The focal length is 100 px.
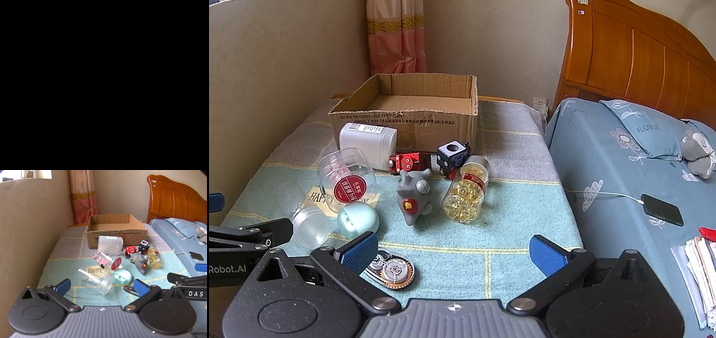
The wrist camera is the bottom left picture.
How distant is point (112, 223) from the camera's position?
0.572 metres

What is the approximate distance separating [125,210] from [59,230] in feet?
3.059

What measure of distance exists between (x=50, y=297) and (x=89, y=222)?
0.425m

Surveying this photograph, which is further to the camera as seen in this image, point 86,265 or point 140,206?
point 140,206

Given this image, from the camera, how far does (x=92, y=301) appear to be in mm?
227

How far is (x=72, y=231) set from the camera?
52.4 cm

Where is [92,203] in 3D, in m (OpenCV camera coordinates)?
(-0.100, -0.512, 0.826)

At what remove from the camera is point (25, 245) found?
27.2 centimetres

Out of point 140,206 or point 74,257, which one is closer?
point 74,257

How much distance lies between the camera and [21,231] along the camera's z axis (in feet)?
0.812

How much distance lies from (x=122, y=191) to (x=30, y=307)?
1311 millimetres

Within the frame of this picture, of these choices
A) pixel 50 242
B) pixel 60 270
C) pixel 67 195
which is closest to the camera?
pixel 60 270

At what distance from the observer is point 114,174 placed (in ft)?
2.752

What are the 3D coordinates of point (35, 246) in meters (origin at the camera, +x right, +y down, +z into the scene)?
(-0.286, -0.043, 0.339)

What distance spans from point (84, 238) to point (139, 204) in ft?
3.478

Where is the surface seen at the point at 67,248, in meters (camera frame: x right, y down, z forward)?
(-0.152, -0.035, 0.402)

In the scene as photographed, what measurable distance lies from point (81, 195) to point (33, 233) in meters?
0.615

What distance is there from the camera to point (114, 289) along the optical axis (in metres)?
0.255

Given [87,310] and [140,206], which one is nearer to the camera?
[87,310]

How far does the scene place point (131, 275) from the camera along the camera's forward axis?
0.865 feet

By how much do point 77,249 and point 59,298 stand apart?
34.0cm

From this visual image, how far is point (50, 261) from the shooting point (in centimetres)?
34.8

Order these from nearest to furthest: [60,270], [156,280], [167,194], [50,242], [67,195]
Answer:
1. [156,280]
2. [60,270]
3. [50,242]
4. [67,195]
5. [167,194]
